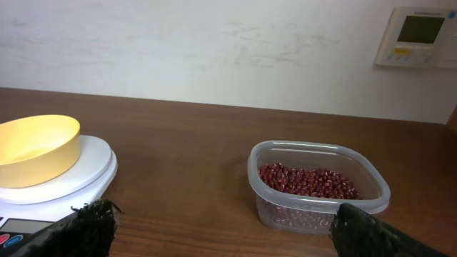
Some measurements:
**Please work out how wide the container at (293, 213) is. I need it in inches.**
6.2 inches, roughly.

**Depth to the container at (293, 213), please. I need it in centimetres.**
Looks like 26.4 centimetres.

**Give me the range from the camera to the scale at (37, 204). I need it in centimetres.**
I'd estimate 27.3 centimetres.

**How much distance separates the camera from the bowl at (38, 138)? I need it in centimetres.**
Depth: 34.0 centimetres.

